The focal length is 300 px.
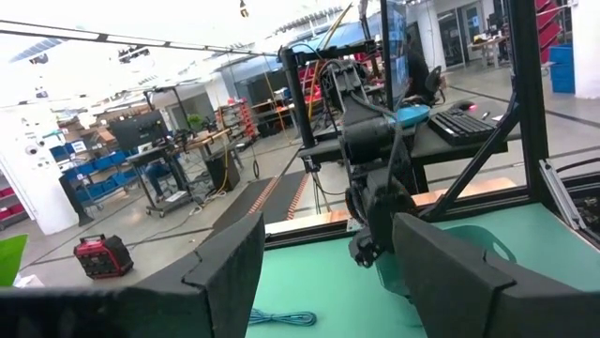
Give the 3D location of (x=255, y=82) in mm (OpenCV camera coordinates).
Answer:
(-860, -1634, 5525)

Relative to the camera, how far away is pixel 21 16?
280.1cm

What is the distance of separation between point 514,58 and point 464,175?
25.5 cm

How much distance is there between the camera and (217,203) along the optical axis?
4.197 meters

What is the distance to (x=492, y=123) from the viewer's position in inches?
39.44

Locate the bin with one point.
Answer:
[466,234]

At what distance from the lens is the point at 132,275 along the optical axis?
2.929 meters

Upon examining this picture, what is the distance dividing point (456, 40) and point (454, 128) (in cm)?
492.0

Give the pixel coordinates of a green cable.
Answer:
[279, 318]

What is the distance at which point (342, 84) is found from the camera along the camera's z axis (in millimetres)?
505

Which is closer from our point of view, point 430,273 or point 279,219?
point 430,273

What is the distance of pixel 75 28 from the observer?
315.4cm

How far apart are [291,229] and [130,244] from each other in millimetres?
3537

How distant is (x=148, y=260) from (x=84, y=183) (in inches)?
109.54

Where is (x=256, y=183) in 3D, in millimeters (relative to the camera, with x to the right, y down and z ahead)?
(-683, 171, 4491)

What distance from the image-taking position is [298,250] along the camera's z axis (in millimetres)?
809

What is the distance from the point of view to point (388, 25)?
0.914 metres

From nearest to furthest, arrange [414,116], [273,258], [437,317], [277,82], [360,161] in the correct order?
1. [437,317]
2. [360,161]
3. [273,258]
4. [414,116]
5. [277,82]

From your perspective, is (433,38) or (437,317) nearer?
(437,317)
